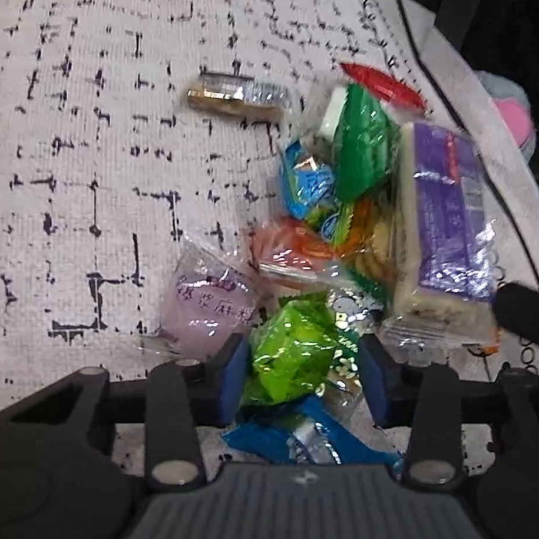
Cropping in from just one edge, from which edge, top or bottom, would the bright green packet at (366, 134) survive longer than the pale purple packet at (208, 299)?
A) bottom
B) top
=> A
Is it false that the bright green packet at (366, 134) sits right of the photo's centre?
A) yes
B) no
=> B
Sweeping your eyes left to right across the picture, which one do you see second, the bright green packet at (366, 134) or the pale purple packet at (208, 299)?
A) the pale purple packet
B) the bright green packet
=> B
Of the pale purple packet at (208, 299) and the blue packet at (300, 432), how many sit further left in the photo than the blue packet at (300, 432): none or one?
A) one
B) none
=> A
